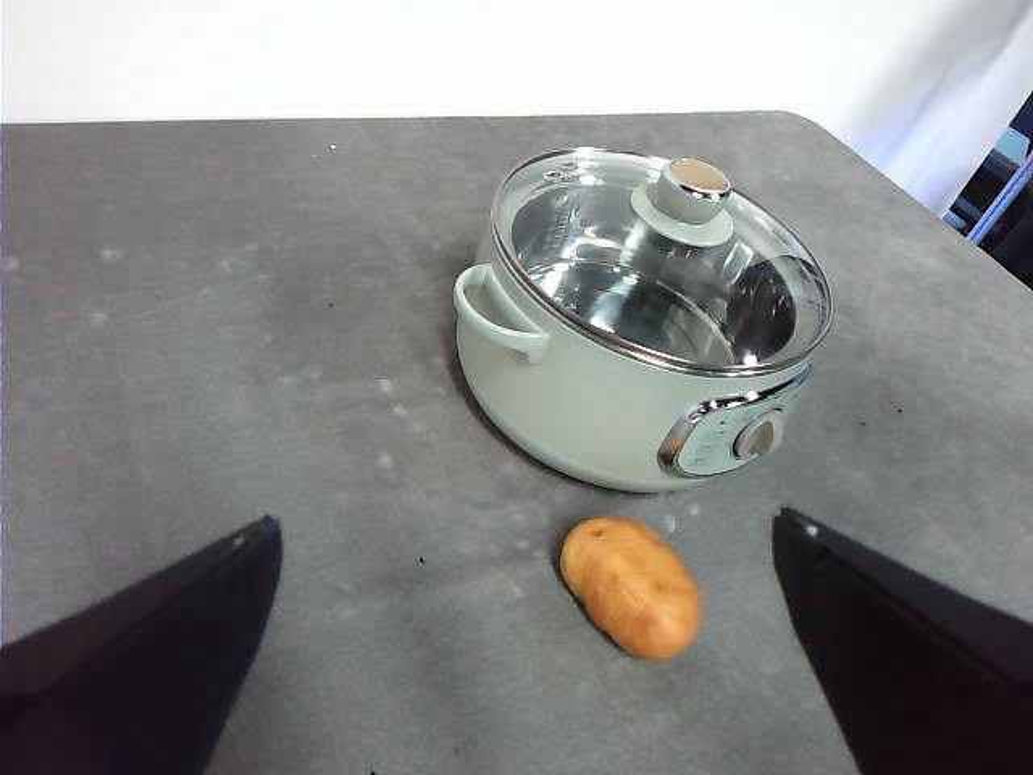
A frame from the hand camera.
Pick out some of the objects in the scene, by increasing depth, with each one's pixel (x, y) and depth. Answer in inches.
orange sweet potato: [628, 580], 16.4 in
light green electric pot: [631, 322], 23.6 in

